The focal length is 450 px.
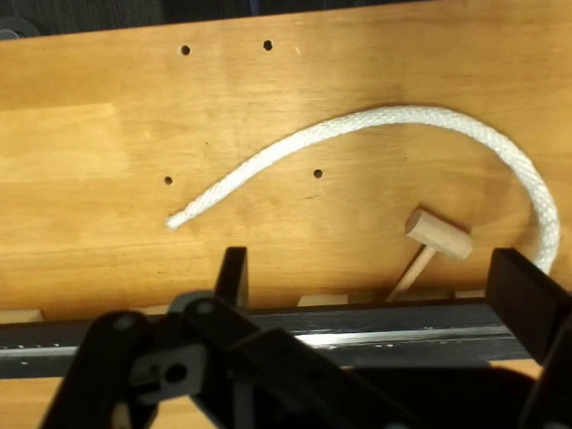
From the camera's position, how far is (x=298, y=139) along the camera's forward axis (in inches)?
17.38

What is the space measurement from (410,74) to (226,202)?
0.223m

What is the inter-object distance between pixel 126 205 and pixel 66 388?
0.434 metres

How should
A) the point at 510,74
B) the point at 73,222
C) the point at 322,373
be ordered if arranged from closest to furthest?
the point at 322,373, the point at 510,74, the point at 73,222

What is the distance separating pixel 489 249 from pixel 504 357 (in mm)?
111

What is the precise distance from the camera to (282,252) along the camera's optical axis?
0.495 m

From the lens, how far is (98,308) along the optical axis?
0.548 meters

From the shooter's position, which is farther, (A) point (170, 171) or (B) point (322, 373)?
(A) point (170, 171)

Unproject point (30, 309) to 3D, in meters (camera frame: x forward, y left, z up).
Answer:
(0.558, 0.317, -0.118)

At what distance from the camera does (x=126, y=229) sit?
19.97 inches

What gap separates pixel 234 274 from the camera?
0.441 ft

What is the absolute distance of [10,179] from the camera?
0.501 meters

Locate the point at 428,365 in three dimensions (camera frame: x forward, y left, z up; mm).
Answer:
(466, -148, -157)

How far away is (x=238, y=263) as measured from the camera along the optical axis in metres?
0.142

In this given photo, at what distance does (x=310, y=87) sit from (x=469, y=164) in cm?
17.3

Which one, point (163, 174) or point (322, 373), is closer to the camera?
point (322, 373)

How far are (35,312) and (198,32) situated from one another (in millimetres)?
390

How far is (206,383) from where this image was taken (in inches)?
4.57

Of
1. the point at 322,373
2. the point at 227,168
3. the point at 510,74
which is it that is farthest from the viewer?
the point at 227,168

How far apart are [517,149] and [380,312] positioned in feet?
0.663

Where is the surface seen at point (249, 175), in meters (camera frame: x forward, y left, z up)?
(0.459, 0.038, 0.040)

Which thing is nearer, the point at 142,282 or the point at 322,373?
the point at 322,373

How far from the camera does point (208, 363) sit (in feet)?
0.374
